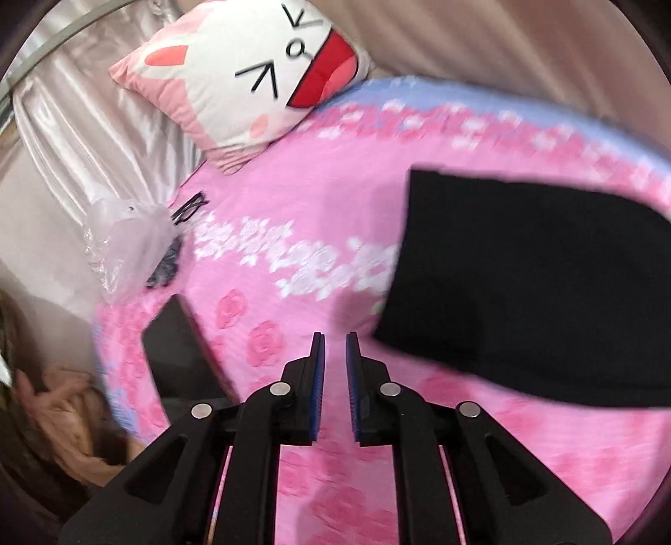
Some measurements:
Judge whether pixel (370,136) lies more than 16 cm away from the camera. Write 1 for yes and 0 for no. 1
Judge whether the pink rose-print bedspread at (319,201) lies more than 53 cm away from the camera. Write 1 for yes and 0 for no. 0
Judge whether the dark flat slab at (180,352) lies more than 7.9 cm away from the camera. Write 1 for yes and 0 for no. 1
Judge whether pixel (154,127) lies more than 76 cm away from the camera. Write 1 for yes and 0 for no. 0
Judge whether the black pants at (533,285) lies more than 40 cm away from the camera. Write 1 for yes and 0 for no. 0
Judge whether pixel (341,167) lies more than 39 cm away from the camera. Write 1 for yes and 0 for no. 0
